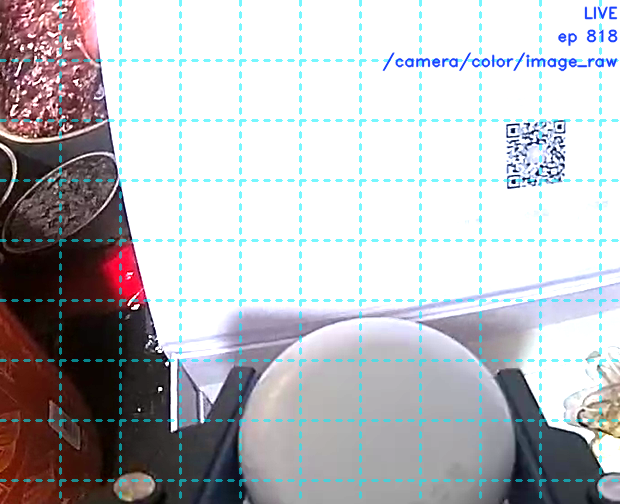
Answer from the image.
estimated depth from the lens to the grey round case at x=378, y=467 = 0.084 meters
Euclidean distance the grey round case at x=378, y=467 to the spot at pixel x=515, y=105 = 0.102 meters
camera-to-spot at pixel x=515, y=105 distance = 0.138 meters
